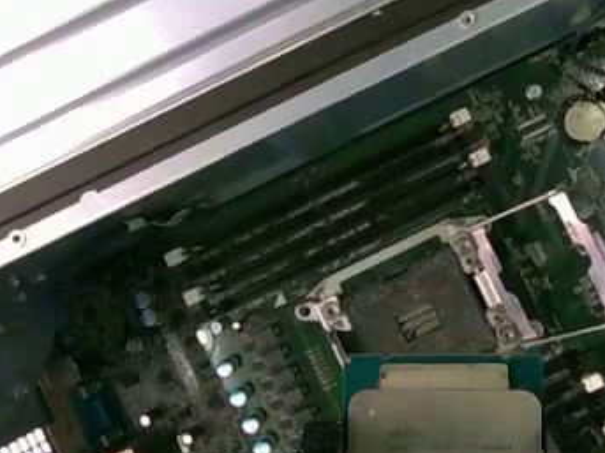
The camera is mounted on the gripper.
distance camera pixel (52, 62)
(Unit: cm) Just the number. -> 38.6
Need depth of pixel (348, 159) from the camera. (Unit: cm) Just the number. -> 33.7
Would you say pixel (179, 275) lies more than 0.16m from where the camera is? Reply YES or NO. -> YES
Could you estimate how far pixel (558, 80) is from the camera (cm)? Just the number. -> 32.3
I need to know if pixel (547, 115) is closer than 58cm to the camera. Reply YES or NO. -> YES
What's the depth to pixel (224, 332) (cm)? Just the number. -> 34.9
